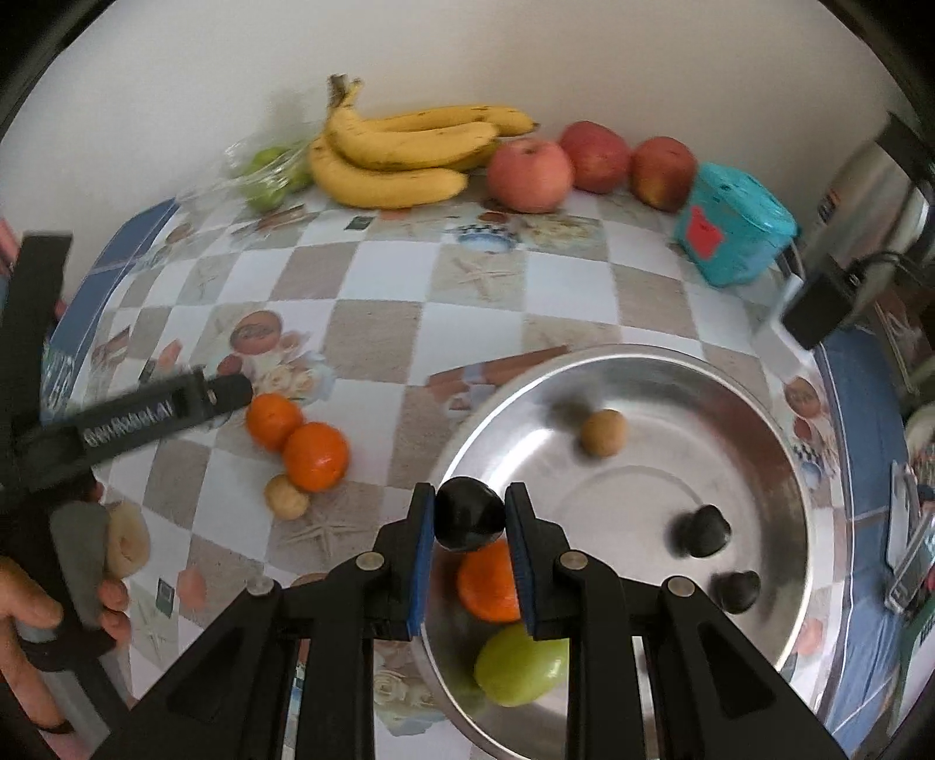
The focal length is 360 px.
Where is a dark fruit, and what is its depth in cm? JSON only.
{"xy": [468, 510], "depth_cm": 11.4}
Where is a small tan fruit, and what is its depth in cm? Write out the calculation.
Location: (605, 428)
Edges: (603, 409), (603, 457)
Size in the image = 457 - 409 = 48 px
True size ~ 2.5 cm
Depth = focal length * true size / size in the image = 360 * 2.5 / 48 = 18.8 cm
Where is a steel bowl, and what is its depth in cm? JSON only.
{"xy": [702, 442], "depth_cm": 18.2}
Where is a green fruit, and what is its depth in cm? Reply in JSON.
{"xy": [514, 669], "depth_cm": 11.7}
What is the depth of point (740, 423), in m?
0.167
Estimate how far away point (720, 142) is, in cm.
25.3
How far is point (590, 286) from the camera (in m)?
0.236
